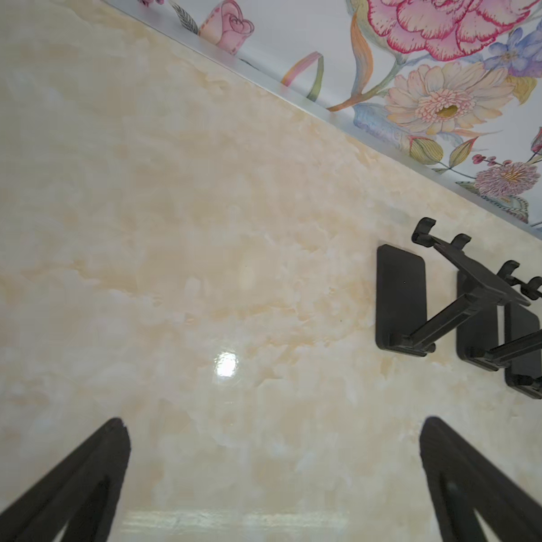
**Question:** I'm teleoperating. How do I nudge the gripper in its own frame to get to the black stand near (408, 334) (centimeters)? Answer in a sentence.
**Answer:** In the end effector's own frame, reaching the black stand near (408, 334) takes a move of 14.8 centimeters right, 13.1 centimeters down and 20.9 centimeters forward.

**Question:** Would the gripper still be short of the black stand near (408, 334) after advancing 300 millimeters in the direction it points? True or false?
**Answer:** False.

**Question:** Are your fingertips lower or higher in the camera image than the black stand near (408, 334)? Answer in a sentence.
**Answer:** The fingertips are lower in the camera image.

